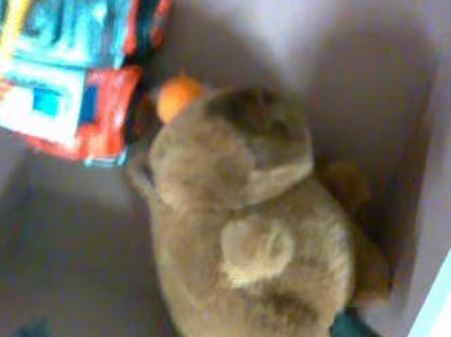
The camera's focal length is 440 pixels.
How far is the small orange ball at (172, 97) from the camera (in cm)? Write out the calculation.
Real span ≈ 2.2 cm
Opposite edges: (158, 110), (194, 80)
Apparent span = √((194 - 158)² + (110 - 80)²) = 47 px
Depth = focal length × real span / apparent span = 440 × 2.2 / 47 = 20.6 cm
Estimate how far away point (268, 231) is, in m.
0.154
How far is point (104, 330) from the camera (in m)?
0.211
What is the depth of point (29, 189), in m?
0.259
